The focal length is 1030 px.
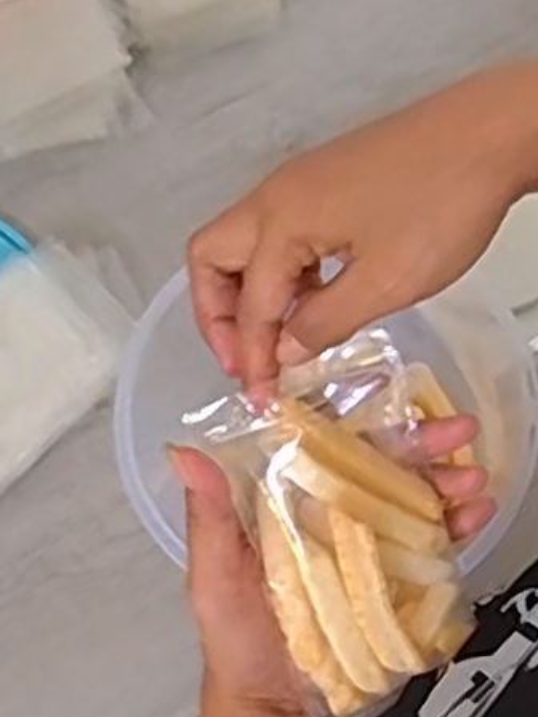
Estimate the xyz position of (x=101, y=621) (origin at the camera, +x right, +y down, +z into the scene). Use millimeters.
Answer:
(-113, 178, 680)

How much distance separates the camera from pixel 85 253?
0.74 metres

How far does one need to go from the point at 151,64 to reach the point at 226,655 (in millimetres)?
521

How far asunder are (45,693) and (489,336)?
38.0cm

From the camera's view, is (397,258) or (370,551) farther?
(370,551)

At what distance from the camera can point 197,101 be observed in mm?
795

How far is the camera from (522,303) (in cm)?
69.9

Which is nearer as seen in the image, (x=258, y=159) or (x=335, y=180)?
(x=335, y=180)

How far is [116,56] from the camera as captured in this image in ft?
2.38

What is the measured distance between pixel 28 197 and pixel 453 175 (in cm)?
49.4

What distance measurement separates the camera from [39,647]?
67.3 centimetres

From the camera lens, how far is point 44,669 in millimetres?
667

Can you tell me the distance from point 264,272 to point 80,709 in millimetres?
409

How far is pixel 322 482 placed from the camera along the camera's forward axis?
39.7cm

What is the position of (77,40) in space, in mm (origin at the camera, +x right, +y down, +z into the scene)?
(-126, -208, 739)

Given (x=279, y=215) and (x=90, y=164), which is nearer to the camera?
(x=279, y=215)

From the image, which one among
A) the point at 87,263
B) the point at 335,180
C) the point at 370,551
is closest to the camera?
the point at 335,180

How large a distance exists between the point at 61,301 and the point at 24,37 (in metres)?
0.18

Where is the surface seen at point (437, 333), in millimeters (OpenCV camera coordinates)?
(113, -15, 687)

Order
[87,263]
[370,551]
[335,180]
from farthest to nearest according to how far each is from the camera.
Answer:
[87,263] → [370,551] → [335,180]

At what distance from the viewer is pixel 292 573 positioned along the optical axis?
1.298 feet

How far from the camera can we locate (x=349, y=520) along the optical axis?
39.0 cm

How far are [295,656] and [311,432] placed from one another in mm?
92
